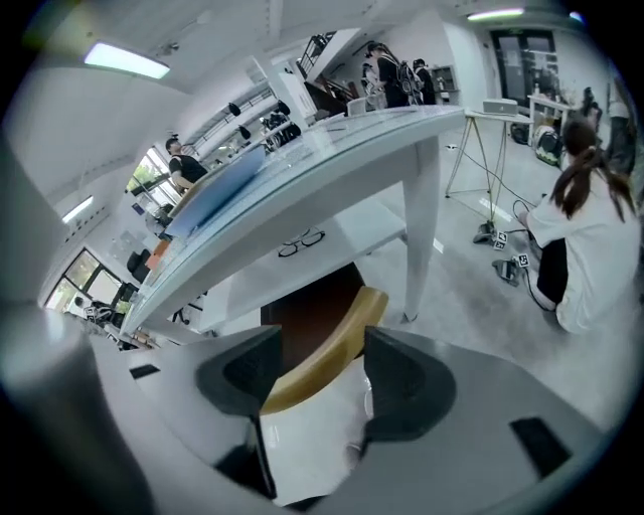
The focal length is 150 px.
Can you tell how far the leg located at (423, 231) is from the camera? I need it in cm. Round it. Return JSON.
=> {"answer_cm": 25}
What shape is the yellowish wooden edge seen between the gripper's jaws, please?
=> It is a curved, arc-like band.
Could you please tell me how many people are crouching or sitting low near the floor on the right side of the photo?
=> There is one person low to the floor on the right.
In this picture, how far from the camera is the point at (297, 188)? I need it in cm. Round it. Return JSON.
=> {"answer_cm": 12}
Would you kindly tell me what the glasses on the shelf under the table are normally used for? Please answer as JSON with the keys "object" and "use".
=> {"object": "glasses", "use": "worn over the eyes to help a person see or to protect the eyes"}
